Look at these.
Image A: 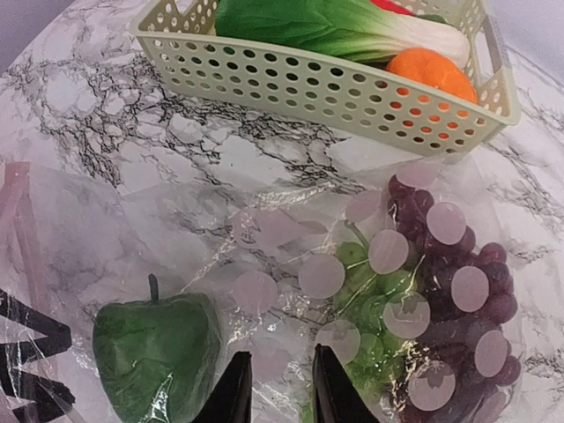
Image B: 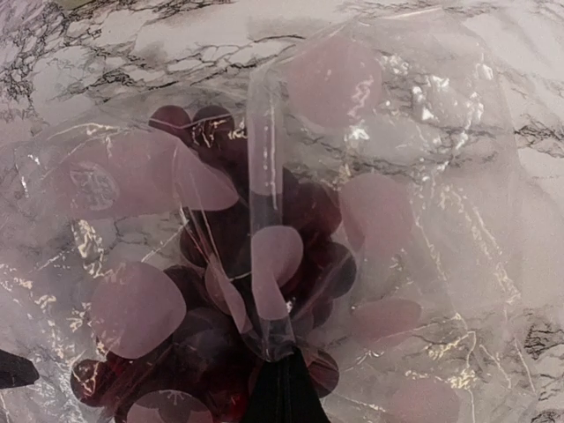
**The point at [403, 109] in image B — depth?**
143 mm

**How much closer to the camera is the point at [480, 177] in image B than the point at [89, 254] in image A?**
84 mm

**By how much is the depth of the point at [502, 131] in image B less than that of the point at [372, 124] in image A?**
87 mm

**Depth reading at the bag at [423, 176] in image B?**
136 mm

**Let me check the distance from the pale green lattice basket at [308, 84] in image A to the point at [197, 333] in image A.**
173 mm

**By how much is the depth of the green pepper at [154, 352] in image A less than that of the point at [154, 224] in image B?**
30 mm

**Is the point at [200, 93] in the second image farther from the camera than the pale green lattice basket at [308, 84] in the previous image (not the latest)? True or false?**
false

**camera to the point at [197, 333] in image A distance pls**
141 mm

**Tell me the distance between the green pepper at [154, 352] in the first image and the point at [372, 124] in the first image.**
209 mm

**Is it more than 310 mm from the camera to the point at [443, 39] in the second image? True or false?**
false

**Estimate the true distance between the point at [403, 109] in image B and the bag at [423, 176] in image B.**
37 mm

